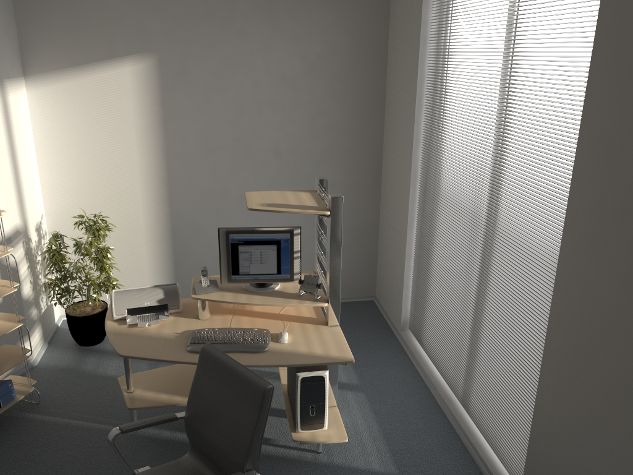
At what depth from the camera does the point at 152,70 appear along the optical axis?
14.8ft

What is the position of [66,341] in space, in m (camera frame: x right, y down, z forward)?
(-2.13, 0.88, 4.67)

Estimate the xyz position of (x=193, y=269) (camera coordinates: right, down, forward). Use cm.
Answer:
(-115, 30, 512)

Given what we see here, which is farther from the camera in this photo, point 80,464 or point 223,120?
point 223,120

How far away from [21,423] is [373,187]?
133 inches

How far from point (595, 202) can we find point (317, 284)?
169cm

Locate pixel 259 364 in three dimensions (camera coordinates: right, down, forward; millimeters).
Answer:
(-312, 694, 2993)

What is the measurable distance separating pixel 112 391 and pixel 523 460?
9.19ft

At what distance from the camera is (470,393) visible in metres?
3.56

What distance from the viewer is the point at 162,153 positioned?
4744 mm

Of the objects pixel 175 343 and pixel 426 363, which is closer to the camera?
pixel 175 343

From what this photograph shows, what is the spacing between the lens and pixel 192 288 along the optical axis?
356cm

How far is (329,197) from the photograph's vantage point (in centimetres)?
321

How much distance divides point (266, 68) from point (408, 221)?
1775 millimetres

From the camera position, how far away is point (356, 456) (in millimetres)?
3373

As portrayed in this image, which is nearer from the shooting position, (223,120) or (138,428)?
(138,428)

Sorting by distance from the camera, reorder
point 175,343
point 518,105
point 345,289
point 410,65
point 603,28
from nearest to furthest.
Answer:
1. point 603,28
2. point 518,105
3. point 175,343
4. point 410,65
5. point 345,289

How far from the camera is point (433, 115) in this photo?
398 centimetres

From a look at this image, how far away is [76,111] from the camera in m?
4.52

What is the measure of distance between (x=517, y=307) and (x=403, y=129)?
200 cm

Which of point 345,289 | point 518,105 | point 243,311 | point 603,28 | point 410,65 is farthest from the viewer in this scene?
point 345,289

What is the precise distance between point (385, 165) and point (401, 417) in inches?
89.7

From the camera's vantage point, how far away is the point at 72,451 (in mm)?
3385
